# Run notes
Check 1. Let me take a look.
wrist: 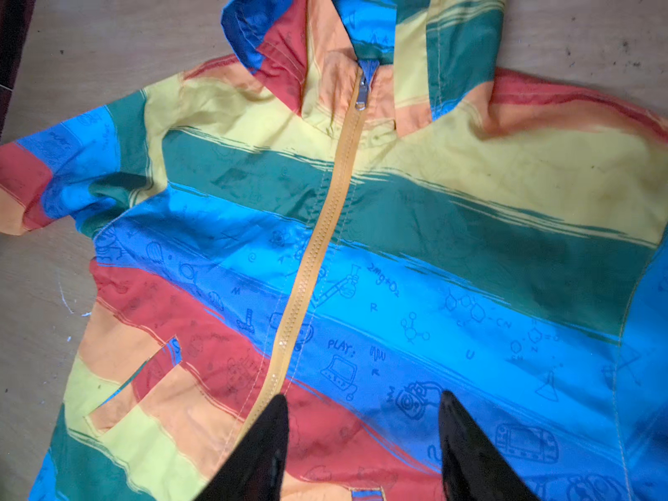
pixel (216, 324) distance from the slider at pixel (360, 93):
22.4 cm
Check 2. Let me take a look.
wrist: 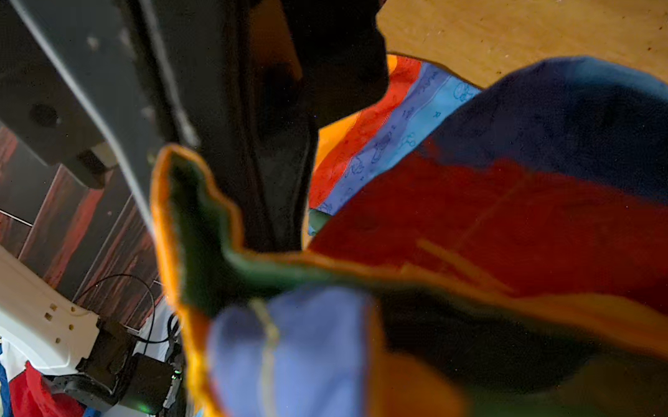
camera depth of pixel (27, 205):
70.2 cm
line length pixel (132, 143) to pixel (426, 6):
47.1 cm
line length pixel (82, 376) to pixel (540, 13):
53.8 cm
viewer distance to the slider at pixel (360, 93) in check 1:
22.7 cm
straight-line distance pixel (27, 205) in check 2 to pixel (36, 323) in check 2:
42.3 cm
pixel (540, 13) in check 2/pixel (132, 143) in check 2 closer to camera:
pixel (132, 143) in check 2
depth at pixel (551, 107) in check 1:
17.2 cm
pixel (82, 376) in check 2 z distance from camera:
43.7 cm
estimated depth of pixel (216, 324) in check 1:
26.1 cm
